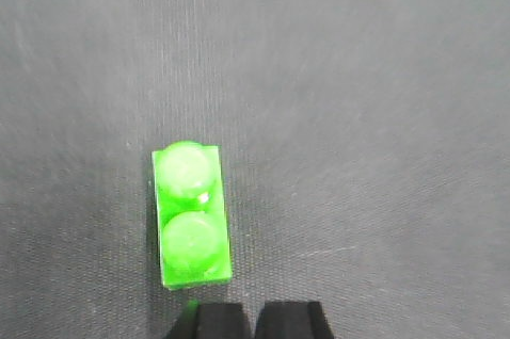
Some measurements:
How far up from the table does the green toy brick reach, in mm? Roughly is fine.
50 mm
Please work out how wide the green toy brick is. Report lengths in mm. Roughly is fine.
31 mm
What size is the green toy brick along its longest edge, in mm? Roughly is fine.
64 mm
